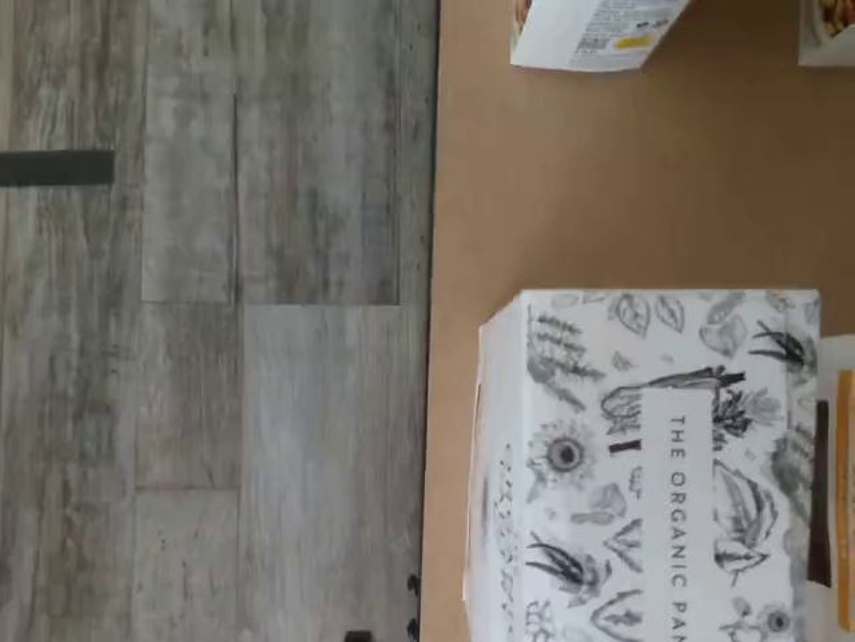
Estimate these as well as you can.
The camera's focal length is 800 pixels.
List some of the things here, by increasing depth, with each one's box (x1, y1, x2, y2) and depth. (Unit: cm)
- white food box: [464, 290, 820, 642], 16.7 cm
- white food box: [512, 0, 689, 72], 31.5 cm

